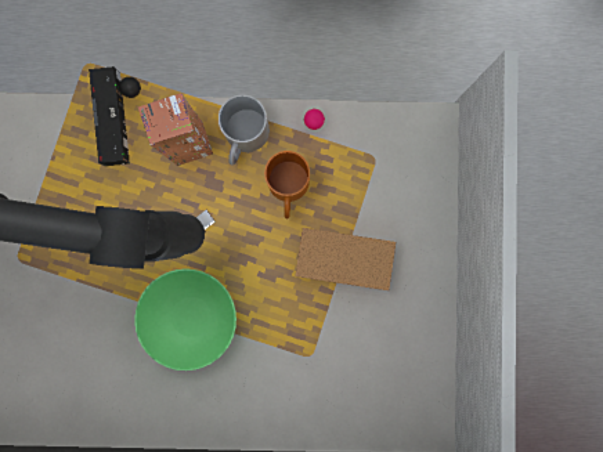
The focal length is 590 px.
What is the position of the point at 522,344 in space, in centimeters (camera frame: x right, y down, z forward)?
(77.3, 41.7, 204.5)

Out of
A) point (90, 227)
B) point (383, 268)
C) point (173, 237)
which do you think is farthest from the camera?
point (383, 268)

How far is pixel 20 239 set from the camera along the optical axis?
25.99 inches

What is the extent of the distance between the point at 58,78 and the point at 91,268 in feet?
4.073

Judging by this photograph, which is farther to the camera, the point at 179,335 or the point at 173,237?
the point at 179,335

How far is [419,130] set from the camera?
44.81 inches

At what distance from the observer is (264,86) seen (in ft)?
6.884

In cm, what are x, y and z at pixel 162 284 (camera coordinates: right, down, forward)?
(-25.7, 10.7, 108.4)

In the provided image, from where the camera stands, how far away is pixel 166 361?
41.92 inches

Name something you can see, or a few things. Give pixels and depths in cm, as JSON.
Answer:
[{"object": "box", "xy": [176, 129], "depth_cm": 92.8}, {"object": "bowl", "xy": [186, 319], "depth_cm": 111.2}, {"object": "mug", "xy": [286, 177], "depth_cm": 112.8}]

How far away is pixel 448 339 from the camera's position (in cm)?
111.5

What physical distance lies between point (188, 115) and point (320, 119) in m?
0.275

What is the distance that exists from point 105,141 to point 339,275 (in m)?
0.502

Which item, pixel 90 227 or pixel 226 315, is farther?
pixel 226 315

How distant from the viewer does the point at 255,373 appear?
1.111 meters

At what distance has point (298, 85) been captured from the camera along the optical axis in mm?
2099

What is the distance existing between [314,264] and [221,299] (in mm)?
185

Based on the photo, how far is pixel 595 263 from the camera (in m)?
2.062
